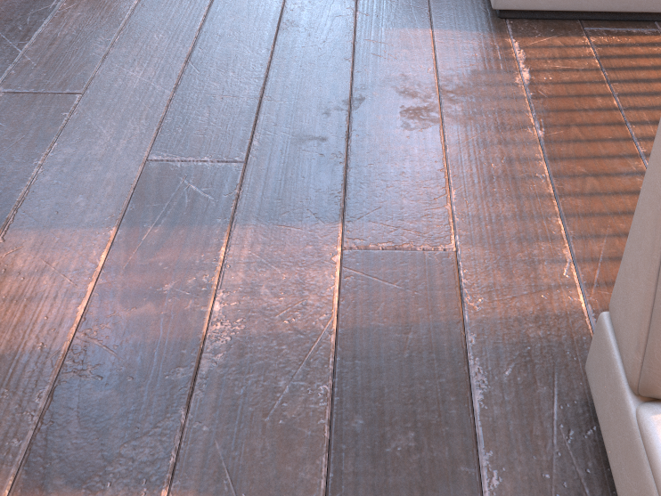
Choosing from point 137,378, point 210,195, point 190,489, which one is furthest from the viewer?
point 210,195

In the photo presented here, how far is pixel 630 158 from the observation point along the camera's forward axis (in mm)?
2504

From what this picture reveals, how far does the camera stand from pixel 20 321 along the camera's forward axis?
80.5 inches

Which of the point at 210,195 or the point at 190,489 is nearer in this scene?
the point at 190,489

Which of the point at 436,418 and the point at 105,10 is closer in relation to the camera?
the point at 436,418

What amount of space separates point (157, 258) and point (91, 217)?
0.94ft

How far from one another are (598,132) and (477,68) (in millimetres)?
571

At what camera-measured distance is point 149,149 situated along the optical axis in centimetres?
260

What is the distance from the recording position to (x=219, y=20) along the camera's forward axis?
10.8 feet

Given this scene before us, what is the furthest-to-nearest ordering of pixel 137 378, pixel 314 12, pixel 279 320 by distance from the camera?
pixel 314 12 > pixel 279 320 > pixel 137 378

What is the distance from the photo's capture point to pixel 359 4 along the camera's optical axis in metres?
3.40

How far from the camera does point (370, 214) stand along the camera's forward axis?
7.62 ft

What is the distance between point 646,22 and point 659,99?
65 centimetres

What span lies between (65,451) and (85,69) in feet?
5.57

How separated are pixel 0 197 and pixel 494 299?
4.88ft

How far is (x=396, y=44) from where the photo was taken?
10.2 feet

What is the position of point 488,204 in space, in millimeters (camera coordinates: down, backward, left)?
(-130, -2345, -475)

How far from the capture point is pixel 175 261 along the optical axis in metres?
2.19

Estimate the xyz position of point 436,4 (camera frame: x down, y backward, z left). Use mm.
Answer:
(-1074, -3386, -465)

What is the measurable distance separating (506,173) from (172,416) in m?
1.26

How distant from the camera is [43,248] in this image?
88.4 inches

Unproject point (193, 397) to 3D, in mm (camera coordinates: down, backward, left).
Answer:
(337, -1855, 309)

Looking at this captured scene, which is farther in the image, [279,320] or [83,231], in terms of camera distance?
[83,231]
